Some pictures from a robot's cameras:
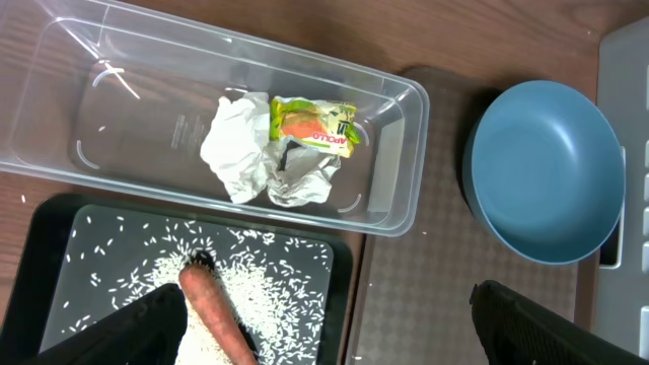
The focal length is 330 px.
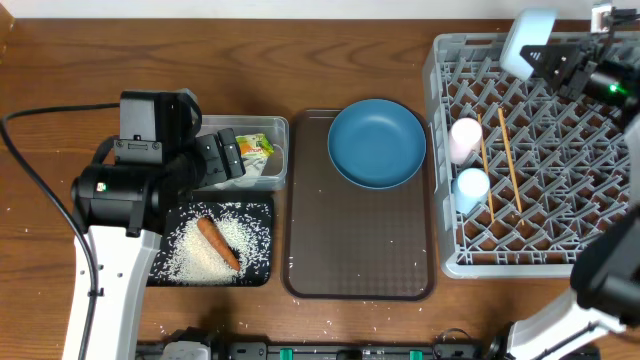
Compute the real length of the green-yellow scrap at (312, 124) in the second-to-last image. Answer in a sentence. Judging from the image, the green-yellow scrap at (312, 124) in the second-to-last image is about 3 inches long.
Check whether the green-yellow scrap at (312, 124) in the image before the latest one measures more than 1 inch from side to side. Yes.
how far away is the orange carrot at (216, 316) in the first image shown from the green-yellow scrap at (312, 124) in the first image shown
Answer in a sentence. The orange carrot at (216, 316) in the first image shown lies at a distance from the green-yellow scrap at (312, 124) in the first image shown of about 8 inches.
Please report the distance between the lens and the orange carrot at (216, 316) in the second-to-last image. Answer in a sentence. The range from the camera to the orange carrot at (216, 316) in the second-to-last image is 12 inches.
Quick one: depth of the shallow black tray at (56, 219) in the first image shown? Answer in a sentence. The distance from the camera to the shallow black tray at (56, 219) in the first image shown is 11 inches.
